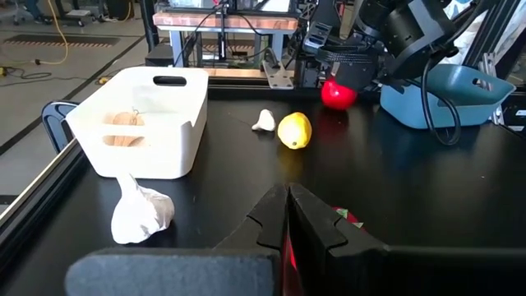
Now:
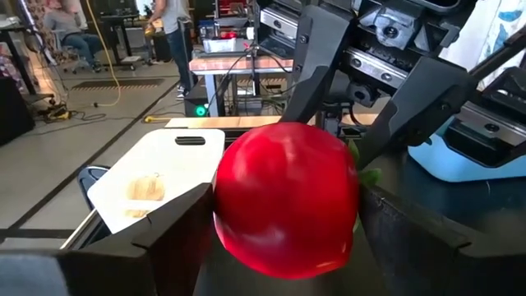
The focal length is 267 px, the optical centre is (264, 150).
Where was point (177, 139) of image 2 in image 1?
[155, 78]
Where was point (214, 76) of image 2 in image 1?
[181, 33]
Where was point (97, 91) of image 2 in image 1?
[38, 47]
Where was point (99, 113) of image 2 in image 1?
[42, 72]
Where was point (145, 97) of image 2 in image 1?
[97, 57]
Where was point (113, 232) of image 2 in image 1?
[93, 163]
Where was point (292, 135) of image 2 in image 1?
moved
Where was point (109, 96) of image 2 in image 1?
[54, 53]
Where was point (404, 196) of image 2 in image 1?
[377, 138]
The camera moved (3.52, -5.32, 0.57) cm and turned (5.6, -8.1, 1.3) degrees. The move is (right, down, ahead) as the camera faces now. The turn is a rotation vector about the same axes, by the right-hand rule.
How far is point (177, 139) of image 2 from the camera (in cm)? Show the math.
Same point in image 1: (155, 78)
Lens distortion: small
With the camera's turn undone = (155, 78) rotated by (-5.6, 8.1, -1.3) degrees = (197, 110)
Disparity in y = 110 - 139 = -29 px
Pixels from centre = 110 - 150 = -40 px
Depth = (focal length × move down - pixels from centre × move ahead) / disparity = (267 × (-5.32) - (-40) × 0.57) / (-29) = (-1420.44 - (-22.8)) / (-29) = -1397.64 / (-29) = 48.2 cm
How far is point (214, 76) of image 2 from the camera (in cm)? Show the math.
Same point in image 1: (181, 33)
Lens distortion: small
With the camera's turn undone = (181, 33) rotated by (-5.6, 8.1, -1.3) degrees = (221, 68)
Disparity in y = 68 - 76 = -8 px, too small to triangulate
Depth ≈ 160.9 cm
